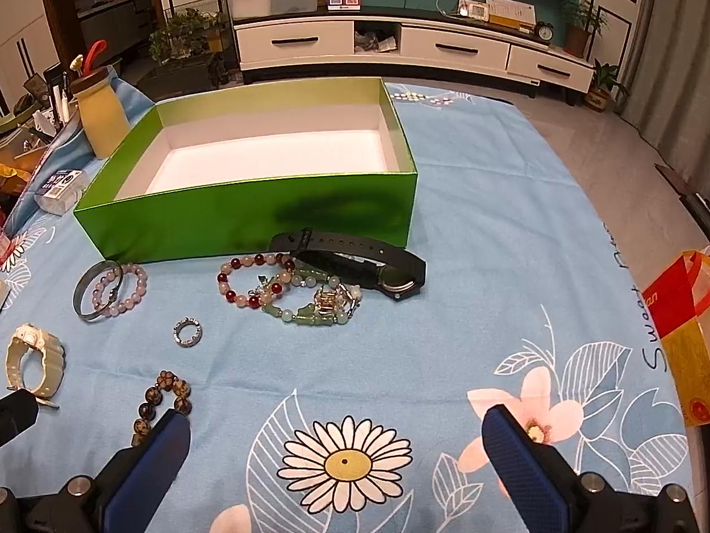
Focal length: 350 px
Operator: How far apart, point to point, are the yellow bottle seen at (x=105, y=123) and the cream watch seen at (x=45, y=341)? Answer in a sentence.
Robot: In the real scene, the yellow bottle seen at (x=105, y=123) and the cream watch seen at (x=45, y=341) are separated by 35.6 cm, point to point.
Operator: how long is the black watch seen at (x=399, y=277) actually, not in the image
Answer in a sentence.
Robot: The estimated length of the black watch seen at (x=399, y=277) is 10.6 cm.
Operator: I'd like to know the distance between the green box seen at (x=247, y=163) and the black watch seen at (x=399, y=277). Answer in a sentence.
Robot: The Euclidean distance from the green box seen at (x=247, y=163) to the black watch seen at (x=399, y=277) measures 22.2 cm.
Operator: Looking at this photo, what's the depth of the yellow bottle? Answer in a sentence.
Robot: Along the camera's viewing axis, the yellow bottle is 36.9 cm out.
Operator: Depth-wise, the green box or the cream watch seen at (x=45, y=341): which comes first? Answer in a sentence.
Robot: Comparing the green box with the cream watch seen at (x=45, y=341), the nearer to the camera is the cream watch.
